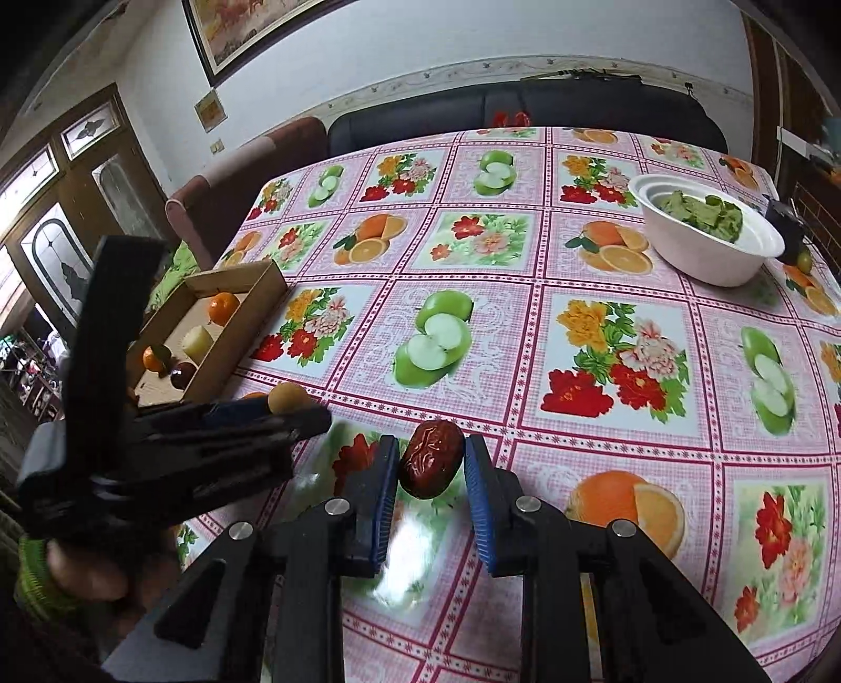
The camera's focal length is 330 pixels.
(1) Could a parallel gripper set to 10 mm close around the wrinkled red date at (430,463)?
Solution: No.
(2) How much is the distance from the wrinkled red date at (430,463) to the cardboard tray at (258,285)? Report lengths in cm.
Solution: Roughly 25.5 cm.
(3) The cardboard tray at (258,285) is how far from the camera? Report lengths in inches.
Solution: Roughly 10.8 in.
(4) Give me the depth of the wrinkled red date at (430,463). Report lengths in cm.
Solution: Roughly 11.0 cm.
